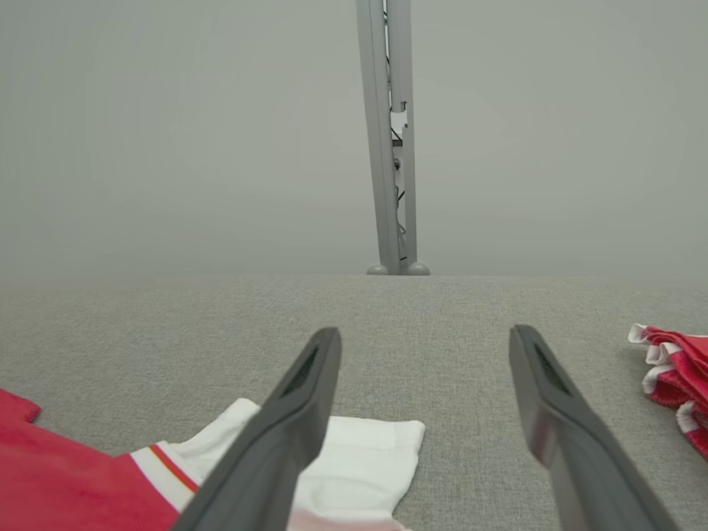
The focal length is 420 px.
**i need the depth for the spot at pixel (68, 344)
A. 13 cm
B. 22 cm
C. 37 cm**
C

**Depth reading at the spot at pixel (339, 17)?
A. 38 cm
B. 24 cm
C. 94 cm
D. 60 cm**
D

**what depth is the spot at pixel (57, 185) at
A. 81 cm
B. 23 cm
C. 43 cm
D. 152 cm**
A

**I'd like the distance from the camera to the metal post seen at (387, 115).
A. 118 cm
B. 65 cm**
B

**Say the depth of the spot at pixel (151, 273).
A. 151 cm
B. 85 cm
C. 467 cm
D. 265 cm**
B

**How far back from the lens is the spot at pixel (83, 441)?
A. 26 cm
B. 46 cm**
A

